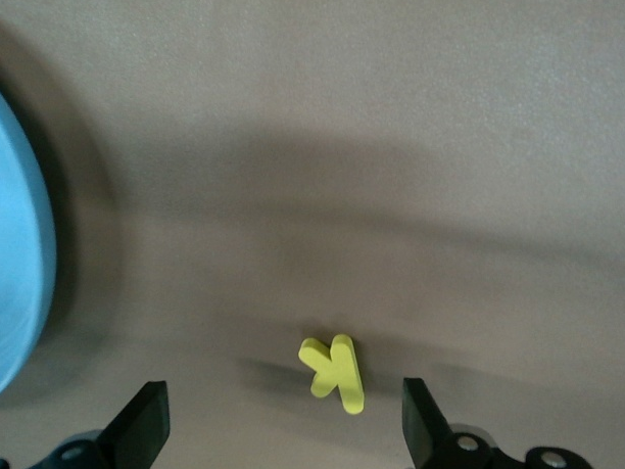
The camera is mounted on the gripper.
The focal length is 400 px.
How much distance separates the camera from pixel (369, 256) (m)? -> 0.155 meters
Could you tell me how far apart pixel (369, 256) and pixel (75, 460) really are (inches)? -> 4.4 inches
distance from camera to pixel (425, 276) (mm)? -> 153 millimeters
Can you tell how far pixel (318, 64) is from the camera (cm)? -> 14.1 centimeters
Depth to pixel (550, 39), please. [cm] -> 12.7 centimeters
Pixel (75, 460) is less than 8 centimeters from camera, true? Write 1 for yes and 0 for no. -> 0
